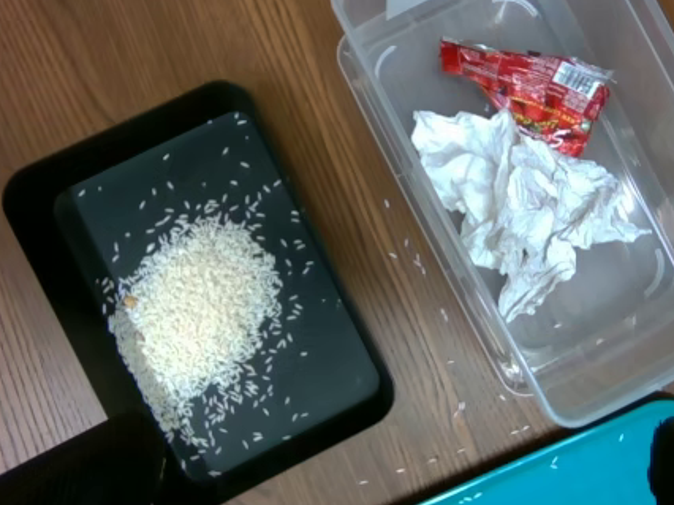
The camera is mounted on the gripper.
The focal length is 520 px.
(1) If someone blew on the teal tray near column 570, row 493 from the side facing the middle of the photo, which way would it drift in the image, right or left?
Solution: right
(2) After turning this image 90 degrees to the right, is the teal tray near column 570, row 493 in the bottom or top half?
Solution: bottom
